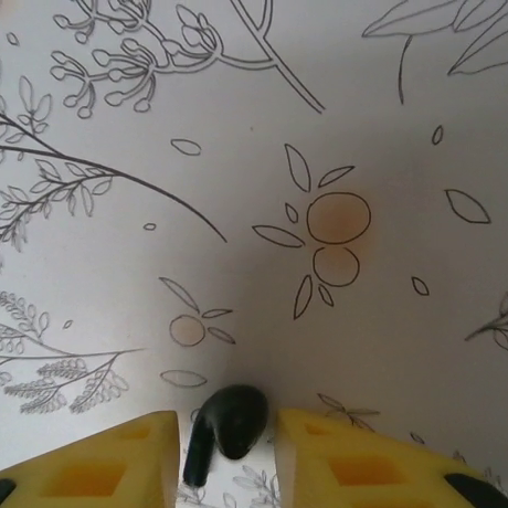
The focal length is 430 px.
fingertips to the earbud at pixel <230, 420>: 0.002 m
